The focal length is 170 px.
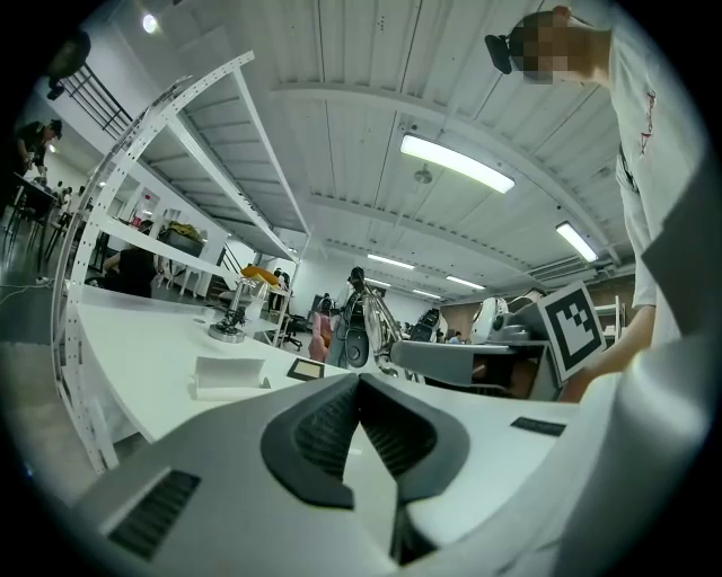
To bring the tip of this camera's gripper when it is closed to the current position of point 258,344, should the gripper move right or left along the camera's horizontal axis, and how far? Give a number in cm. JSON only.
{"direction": "left", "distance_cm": 43.0}

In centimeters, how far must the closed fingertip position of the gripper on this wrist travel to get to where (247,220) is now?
141.0

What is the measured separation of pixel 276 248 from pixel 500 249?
155.24 inches

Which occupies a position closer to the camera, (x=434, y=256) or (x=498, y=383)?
(x=498, y=383)

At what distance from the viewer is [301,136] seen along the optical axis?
1.684 m

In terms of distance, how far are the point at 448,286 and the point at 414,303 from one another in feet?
3.631

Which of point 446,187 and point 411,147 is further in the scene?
point 446,187

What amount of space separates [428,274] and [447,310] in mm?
1320

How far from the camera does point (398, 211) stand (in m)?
2.780

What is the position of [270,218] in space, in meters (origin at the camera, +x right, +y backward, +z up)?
(-1.102, -1.911, 0.844)

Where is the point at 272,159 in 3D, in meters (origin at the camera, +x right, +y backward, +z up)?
(-0.587, -0.934, 0.864)

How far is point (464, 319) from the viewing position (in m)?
4.647

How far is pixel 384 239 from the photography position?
391.2 cm

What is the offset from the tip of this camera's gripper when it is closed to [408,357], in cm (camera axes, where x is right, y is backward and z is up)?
(3.5, -2.6, -0.9)

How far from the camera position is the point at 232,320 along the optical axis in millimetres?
567

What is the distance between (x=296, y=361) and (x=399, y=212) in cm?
272.0

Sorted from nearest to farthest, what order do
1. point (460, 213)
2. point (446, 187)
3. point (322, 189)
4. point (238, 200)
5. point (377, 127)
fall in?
point (238, 200) < point (377, 127) < point (446, 187) < point (460, 213) < point (322, 189)

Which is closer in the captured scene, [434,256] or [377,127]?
[377,127]

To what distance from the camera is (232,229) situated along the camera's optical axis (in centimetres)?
131.9

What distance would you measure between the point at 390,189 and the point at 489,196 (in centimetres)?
141.1

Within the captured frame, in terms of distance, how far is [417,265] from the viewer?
4582 millimetres

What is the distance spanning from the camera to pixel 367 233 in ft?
12.664

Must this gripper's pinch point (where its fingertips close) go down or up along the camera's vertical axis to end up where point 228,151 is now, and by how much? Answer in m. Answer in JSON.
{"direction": "up", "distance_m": 1.049}

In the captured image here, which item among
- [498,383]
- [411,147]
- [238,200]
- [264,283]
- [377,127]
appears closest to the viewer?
[498,383]

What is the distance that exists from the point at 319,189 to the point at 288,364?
2.954 metres

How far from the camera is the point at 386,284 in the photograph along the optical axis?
4686 millimetres

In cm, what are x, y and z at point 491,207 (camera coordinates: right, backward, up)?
(194.7, -199.3, 113.8)
